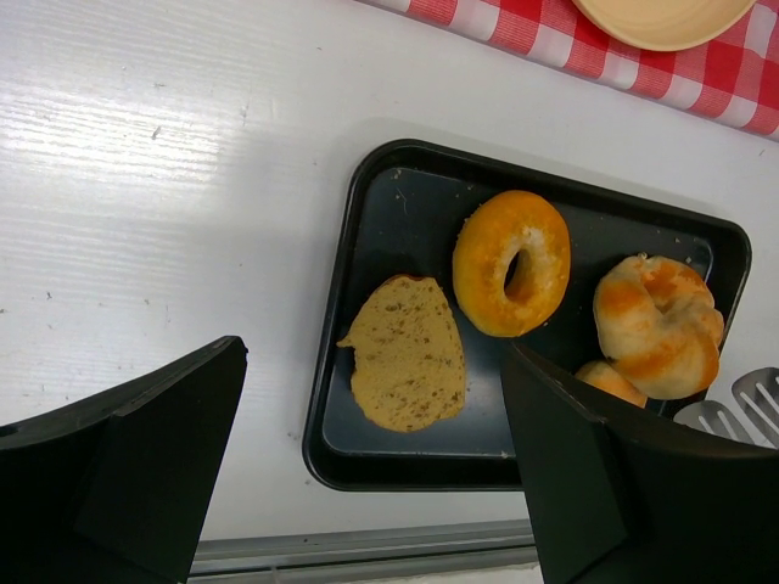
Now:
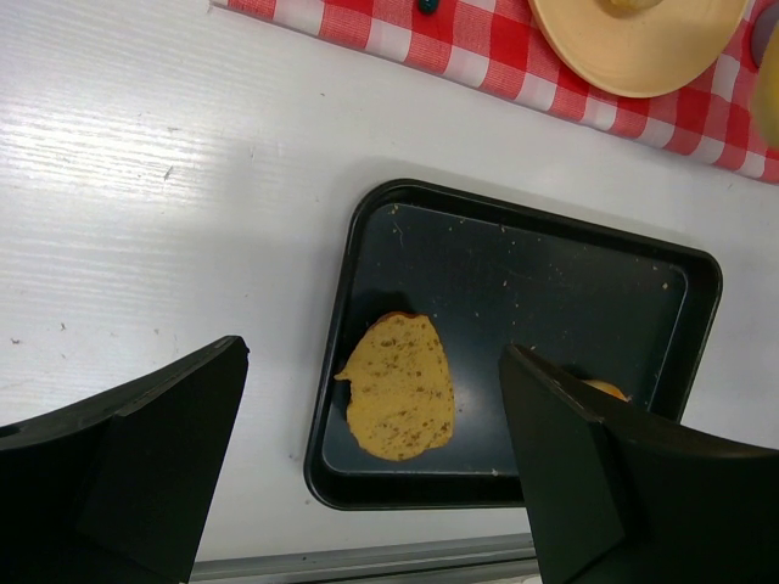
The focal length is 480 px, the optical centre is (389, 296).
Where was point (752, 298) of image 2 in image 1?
out of view
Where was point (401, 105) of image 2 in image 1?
[404, 60]
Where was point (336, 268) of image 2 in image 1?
[336, 236]
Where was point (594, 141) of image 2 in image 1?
[613, 101]
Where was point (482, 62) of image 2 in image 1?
[492, 12]
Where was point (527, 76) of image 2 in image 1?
[541, 27]
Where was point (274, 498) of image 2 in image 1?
[273, 477]
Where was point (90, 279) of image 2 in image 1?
[76, 245]
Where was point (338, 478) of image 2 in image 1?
[340, 458]
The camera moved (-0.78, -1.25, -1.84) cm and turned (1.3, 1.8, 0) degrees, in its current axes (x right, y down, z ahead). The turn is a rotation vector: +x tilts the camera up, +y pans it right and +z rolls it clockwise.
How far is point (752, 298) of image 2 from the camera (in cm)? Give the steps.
Match in image 1: out of view, so can't triangulate
Depth by eye ≈ 46.7 cm
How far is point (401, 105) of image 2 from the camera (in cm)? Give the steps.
Match in image 1: (404, 60)
Lens distortion: small
Without the rotation = (404, 60) rotated by (-1.3, -1.8, 0) degrees = (389, 73)
Shift in y = 73 − 105 = -32 px
Pixels from centre = 73 − 296 = -223 px
Depth = (focal length × move down − pixels from centre × move ahead) ÷ shift = (480 × (-1.25) − (-223) × (-1.84)) ÷ (-32) = (-600 − 410.32) ÷ (-32) = -1010.32 ÷ (-32) = 31.6 cm
